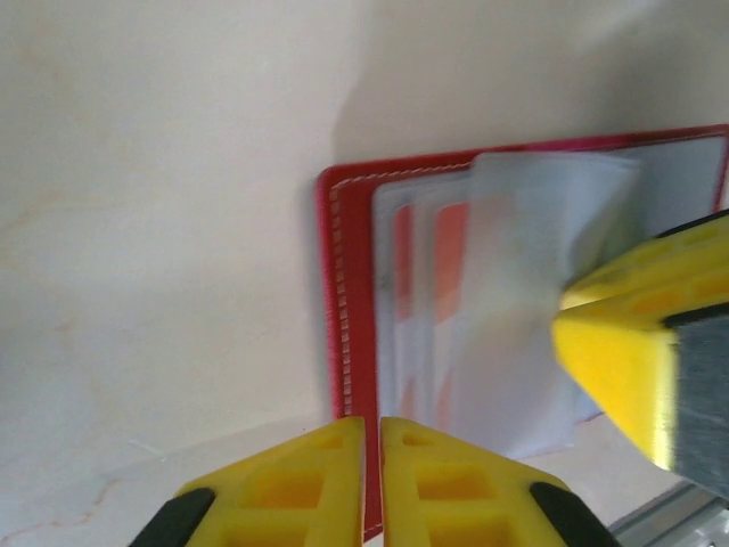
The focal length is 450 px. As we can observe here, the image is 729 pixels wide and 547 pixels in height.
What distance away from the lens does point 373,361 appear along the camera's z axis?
11.4 cm

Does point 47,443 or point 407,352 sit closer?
point 47,443

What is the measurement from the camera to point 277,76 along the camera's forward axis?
0.274 ft

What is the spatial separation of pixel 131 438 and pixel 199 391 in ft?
0.051

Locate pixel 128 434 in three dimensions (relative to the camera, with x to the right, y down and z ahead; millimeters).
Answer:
(-48, 33, 90)

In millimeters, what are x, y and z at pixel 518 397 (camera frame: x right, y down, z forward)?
(48, 39, 139)

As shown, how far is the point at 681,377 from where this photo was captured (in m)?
0.089

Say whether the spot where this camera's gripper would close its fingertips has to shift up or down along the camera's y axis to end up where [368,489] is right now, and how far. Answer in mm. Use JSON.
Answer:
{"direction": "down", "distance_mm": 25}

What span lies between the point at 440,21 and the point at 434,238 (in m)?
0.048

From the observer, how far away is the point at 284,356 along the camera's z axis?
0.102m

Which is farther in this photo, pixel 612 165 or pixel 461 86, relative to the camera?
pixel 612 165

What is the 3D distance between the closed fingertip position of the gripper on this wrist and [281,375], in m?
0.025

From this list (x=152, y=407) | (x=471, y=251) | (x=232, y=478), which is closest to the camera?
(x=232, y=478)

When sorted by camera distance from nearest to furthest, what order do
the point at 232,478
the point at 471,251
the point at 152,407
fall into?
1. the point at 232,478
2. the point at 152,407
3. the point at 471,251

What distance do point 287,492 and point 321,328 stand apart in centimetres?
3.9

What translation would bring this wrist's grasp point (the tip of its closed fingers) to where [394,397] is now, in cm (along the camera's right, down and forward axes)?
(0.6, -0.1, 2.7)

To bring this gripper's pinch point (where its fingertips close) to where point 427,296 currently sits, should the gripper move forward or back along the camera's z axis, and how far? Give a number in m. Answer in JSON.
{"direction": "forward", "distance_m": 0.023}

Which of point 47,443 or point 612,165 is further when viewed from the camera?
point 612,165

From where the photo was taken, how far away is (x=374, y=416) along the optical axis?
0.119 m

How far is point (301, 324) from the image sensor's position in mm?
101

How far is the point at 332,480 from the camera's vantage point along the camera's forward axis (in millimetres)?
67

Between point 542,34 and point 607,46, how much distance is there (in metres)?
0.026

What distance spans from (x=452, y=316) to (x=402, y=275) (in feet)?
0.070

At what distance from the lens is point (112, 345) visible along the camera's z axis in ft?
0.274

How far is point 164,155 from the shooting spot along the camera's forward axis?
3.08 inches

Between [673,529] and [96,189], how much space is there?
339 millimetres

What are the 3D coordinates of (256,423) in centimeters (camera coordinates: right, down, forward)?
(-2.5, 3.5, 10.4)
